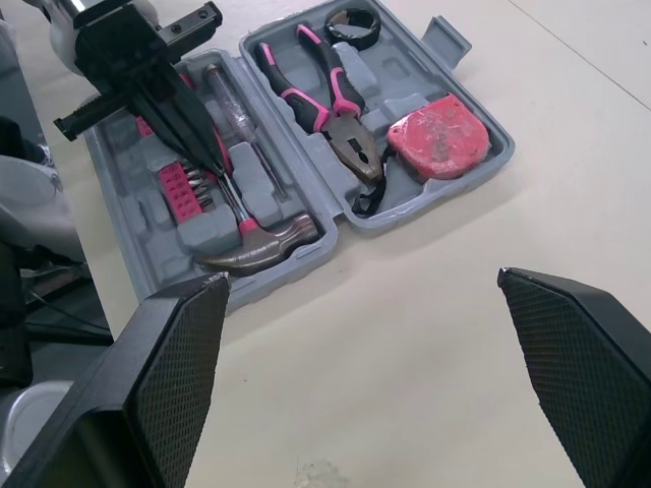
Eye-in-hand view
(1) what is distance between the surface at (73, 189) and the surface at (82, 151)
Solution: 0.032 m.
(2) Compared with the surface at (73, 189), is the surface at (544, 29) farther from the camera?
1: No 2: Yes
Solution: 2
(3) For the surface at (225, 293) and the surface at (450, 209), which is farther from the camera?
1: the surface at (450, 209) 2: the surface at (225, 293)
Solution: 1
(4) For the surface at (351, 281) and the surface at (158, 308), which is farther from the camera?
1: the surface at (158, 308) 2: the surface at (351, 281)
Solution: 2
(5) Is the gap between the camera and the surface at (82, 151) smaller than 0.1 m?
1: Yes 2: No
Solution: 2
(6) What is the distance between the surface at (158, 308) and the surface at (351, 281), measured point to point?
1: 0.106 m 2: 0.477 m 3: 0.175 m 4: 0.289 m
Solution: 3
